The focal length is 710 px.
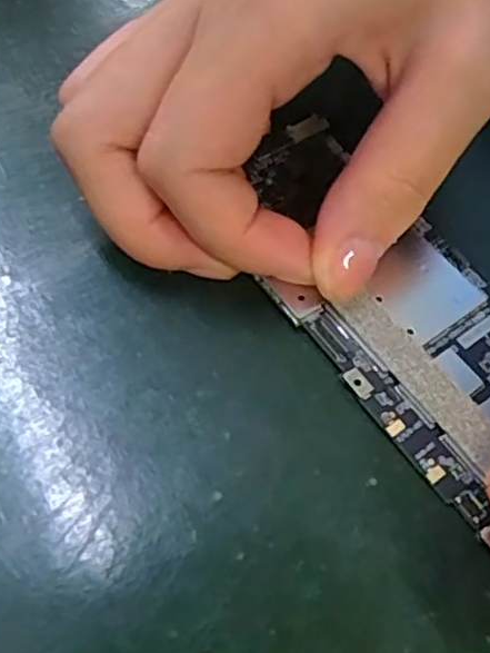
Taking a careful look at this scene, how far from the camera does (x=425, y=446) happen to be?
0.14 m

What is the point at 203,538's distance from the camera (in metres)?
0.13

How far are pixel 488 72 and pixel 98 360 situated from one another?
0.327 feet

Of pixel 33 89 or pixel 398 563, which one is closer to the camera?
pixel 398 563

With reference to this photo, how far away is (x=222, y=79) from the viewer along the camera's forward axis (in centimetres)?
12.8

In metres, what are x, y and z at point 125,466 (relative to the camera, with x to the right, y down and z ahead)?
(-0.022, 0.026, 0.139)

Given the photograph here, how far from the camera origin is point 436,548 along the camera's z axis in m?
0.13

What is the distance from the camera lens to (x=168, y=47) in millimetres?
138

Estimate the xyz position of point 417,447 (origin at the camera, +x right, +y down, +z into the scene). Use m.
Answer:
(0.034, 0.023, 0.141)

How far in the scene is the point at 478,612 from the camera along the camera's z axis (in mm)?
128

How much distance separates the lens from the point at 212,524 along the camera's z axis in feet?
0.44

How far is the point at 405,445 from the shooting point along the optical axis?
5.57 inches

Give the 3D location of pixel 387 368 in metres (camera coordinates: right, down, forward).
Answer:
(0.029, 0.009, 0.148)

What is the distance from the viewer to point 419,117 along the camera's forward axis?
0.14 metres

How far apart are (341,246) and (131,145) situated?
0.05m

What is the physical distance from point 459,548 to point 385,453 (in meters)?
0.02

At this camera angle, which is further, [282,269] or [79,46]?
[79,46]

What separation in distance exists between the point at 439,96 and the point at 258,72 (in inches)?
1.49

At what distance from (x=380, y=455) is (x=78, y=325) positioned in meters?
0.07
